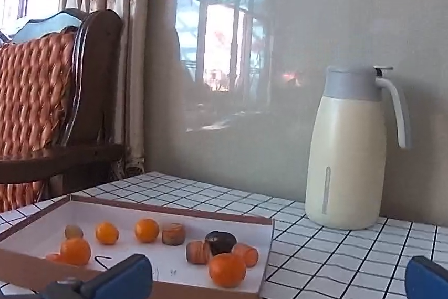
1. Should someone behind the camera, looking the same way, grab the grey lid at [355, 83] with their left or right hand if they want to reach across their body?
Left
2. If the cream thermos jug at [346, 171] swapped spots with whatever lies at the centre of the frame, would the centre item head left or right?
Right
